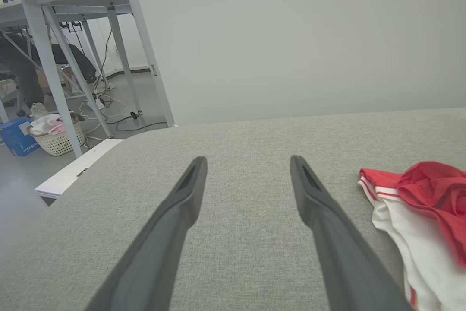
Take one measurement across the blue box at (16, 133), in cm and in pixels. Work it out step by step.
True size ≈ 23.5 cm
Edge pixels: (11, 120), (25, 155)
Size in pixels = √((25 - 11)² + (155 - 120)²) = 38 px
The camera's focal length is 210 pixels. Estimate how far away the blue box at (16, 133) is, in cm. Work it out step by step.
Depth = focal length × true size / size in pixels = 210 × 23.5 / 38 = 129.9 cm
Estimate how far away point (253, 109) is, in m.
0.702
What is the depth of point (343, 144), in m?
0.337
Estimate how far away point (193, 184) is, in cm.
8.3
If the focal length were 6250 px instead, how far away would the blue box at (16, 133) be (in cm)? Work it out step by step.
Depth = focal length × true size / size in pixels = 6250 × 23.5 / 38 = 3865.1 cm
